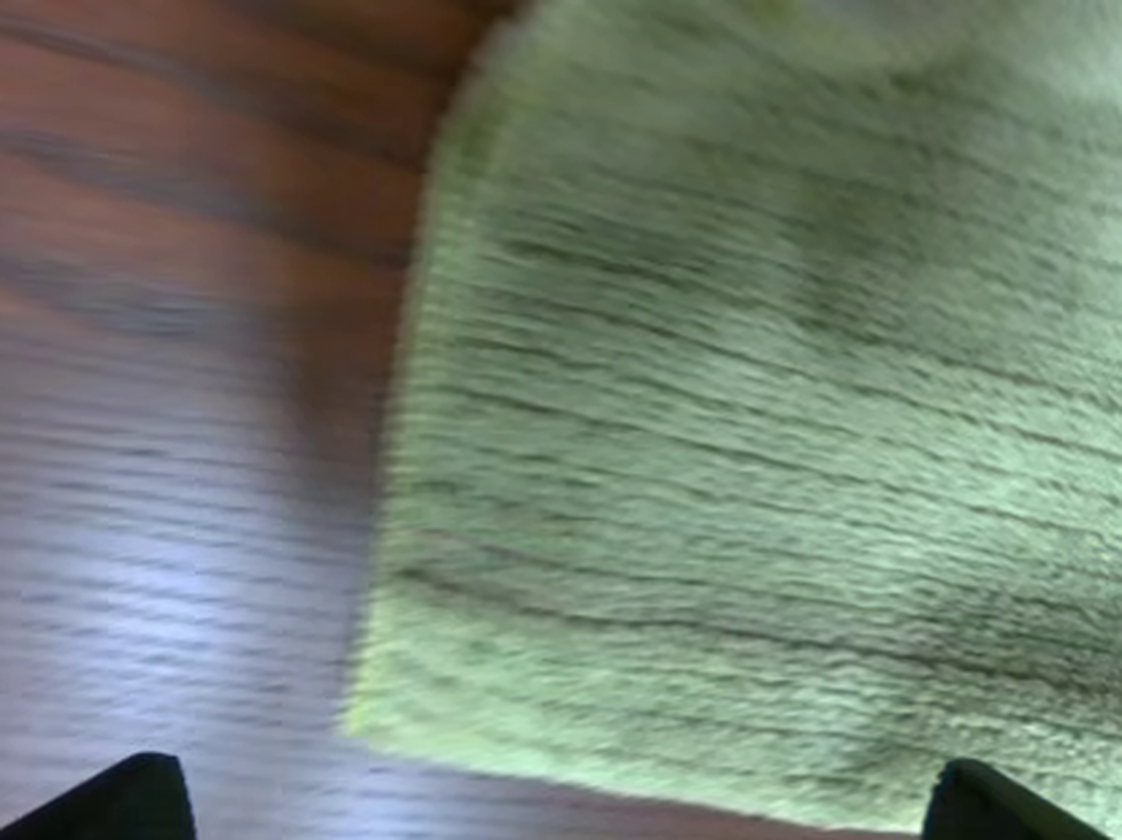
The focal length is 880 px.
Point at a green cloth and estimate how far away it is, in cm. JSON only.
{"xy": [901, 472], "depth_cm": 15.6}
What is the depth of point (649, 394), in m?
0.14
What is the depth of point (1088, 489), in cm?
16.3
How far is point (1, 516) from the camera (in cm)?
13.7
